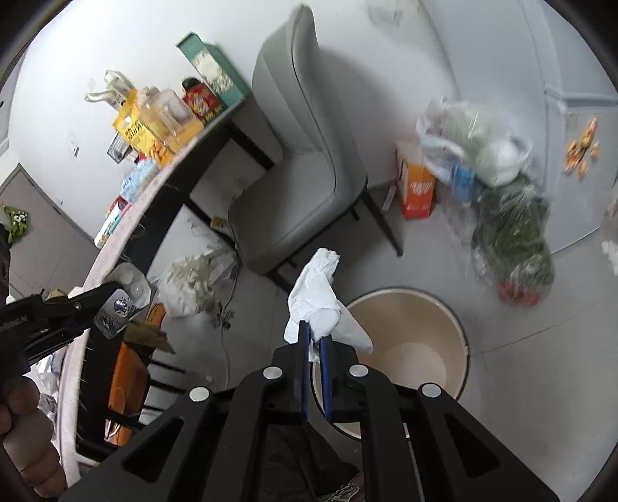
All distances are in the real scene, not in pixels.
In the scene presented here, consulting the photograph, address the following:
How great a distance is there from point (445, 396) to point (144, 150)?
87.2 centimetres

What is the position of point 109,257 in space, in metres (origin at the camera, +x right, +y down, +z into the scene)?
(-0.259, -0.010, 0.226)

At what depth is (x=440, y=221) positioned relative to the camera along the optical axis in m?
0.84

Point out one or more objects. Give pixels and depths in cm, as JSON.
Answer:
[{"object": "white tissue", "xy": [319, 286], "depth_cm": 14.8}]

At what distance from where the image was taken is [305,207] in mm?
571

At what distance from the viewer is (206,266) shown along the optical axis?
1.41 m

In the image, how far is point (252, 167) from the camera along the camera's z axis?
100.1 cm

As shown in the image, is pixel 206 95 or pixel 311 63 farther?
pixel 206 95

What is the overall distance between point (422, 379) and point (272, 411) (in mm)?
492

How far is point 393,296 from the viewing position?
1.172 ft

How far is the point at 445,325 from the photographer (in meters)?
0.30

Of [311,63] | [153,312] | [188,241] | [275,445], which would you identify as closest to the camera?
[275,445]

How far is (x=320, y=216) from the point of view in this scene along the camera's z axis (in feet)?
1.81

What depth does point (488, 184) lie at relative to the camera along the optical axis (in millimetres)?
456

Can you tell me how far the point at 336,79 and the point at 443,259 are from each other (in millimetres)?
753

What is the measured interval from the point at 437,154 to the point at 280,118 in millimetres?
528

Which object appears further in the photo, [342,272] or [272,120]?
[342,272]

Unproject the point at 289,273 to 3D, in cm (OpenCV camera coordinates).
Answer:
(-8.7, 3.7, 107.5)
